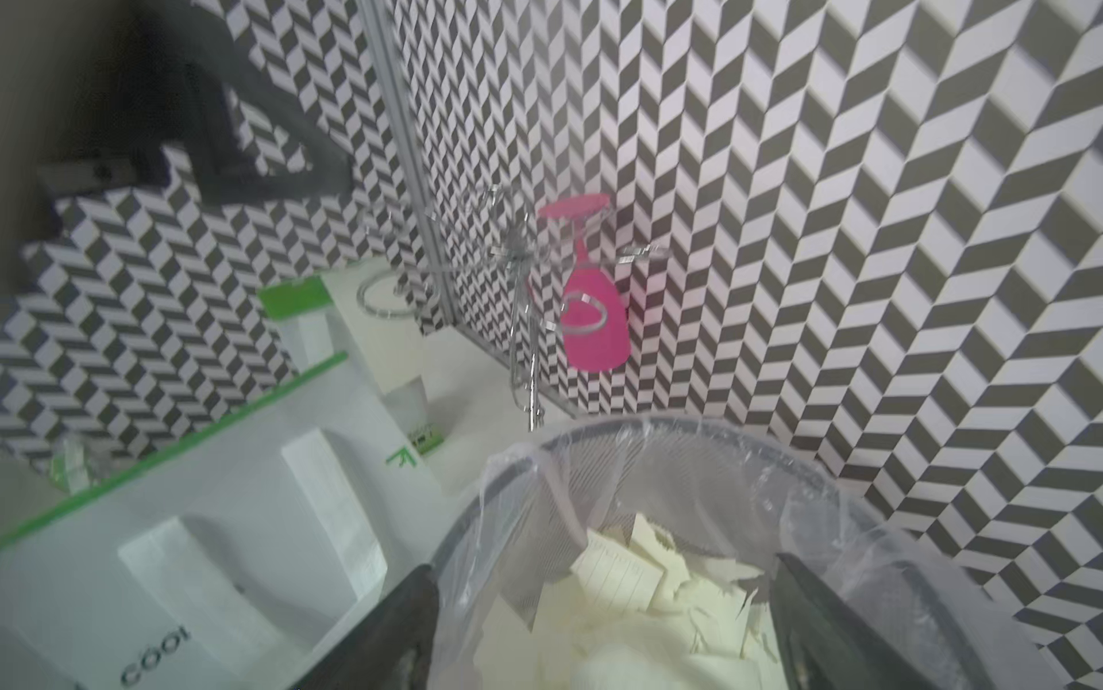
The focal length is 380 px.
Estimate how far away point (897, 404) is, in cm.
29.0
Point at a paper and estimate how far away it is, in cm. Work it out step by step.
Pixel: (618, 576)
Edges: (576, 560), (651, 598)
Apparent size = sqrt((651 - 576)^2 + (598 - 560)^2) = 84 px
Real size: about 5.5 cm
Depth = focal length * real size / apparent size = 380 * 5.5 / 84 = 24.9 cm
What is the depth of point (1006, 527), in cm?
26.7
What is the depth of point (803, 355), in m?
0.328
